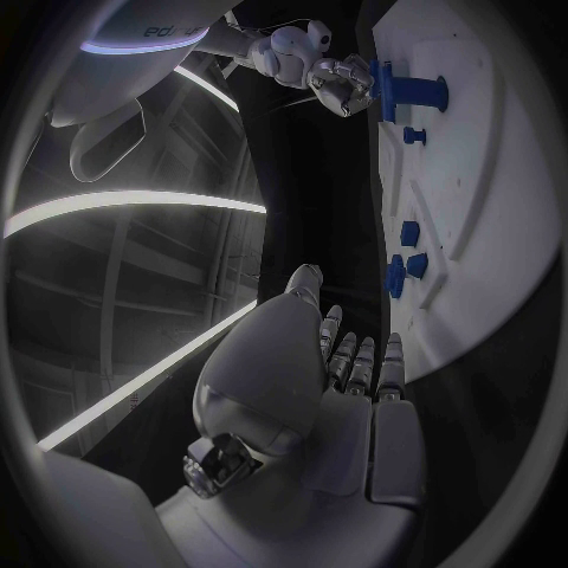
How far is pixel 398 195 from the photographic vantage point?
0.663 ft

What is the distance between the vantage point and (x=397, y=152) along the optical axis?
6.43 inches

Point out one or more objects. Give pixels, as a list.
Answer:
- board (473, 213)
